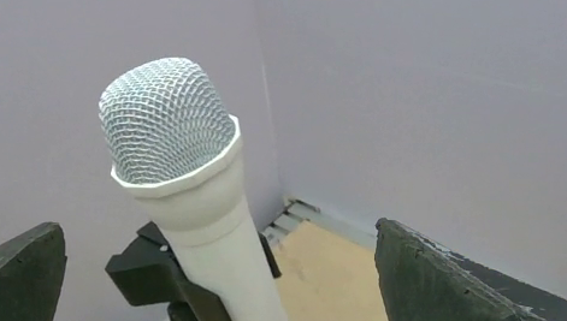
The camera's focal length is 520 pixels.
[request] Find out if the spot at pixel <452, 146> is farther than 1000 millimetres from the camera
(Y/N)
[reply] N
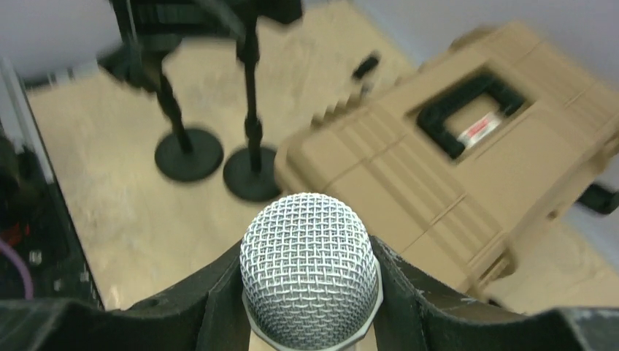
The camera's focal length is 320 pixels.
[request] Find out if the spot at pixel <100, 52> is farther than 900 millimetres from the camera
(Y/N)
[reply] N
